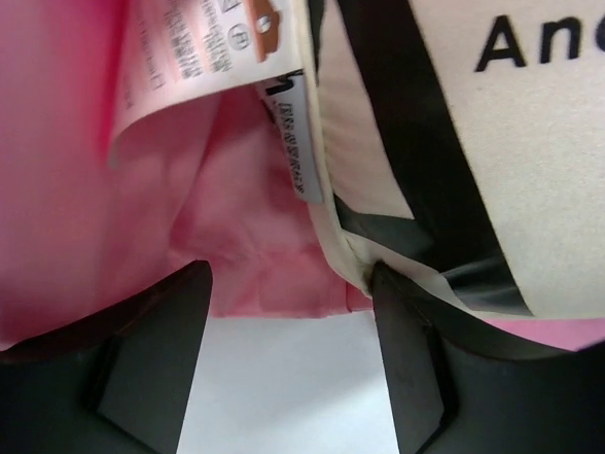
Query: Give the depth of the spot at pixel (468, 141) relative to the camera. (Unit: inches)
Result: 3.4 in
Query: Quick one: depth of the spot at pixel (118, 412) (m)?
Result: 0.079 m
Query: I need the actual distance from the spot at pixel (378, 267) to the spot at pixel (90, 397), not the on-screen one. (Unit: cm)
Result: 9.3 cm
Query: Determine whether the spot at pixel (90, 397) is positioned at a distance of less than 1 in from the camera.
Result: Nope
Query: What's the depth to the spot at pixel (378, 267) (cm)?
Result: 13.6 cm
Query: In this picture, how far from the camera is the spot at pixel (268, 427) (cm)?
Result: 21.1 cm
